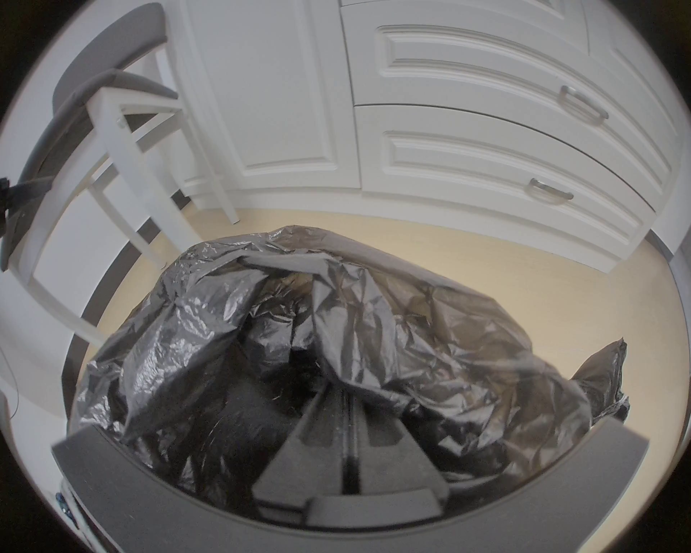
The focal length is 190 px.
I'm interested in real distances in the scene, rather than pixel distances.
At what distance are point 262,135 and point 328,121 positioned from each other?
172 mm

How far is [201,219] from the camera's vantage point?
64.4 centimetres

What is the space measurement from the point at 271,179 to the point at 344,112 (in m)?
0.273

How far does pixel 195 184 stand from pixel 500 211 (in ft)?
3.149

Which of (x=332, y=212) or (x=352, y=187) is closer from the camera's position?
(x=352, y=187)

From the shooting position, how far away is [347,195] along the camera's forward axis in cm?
44.2

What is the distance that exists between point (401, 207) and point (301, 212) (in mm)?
286

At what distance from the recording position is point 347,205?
0.467m

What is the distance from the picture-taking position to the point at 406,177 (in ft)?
1.139

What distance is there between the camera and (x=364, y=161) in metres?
0.347

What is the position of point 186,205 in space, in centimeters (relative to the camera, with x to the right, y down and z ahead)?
(-87.2, -39.2, 78.8)

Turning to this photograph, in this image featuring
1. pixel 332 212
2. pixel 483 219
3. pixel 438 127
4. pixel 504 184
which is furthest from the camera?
pixel 332 212

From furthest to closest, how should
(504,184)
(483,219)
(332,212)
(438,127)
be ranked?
(332,212) → (483,219) → (504,184) → (438,127)

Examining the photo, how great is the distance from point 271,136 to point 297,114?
3.59 inches

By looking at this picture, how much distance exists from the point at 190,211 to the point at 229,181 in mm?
446

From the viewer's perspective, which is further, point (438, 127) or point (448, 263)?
point (448, 263)

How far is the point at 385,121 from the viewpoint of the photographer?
0.268 meters

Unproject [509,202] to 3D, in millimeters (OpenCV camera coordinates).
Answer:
(337, -152, 293)

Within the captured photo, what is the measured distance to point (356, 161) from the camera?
1.160 feet

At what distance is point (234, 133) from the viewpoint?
0.355 m

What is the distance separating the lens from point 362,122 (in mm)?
283

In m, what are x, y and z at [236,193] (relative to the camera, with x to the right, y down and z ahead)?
(-0.370, -0.283, 0.548)

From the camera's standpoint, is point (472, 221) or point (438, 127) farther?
point (472, 221)
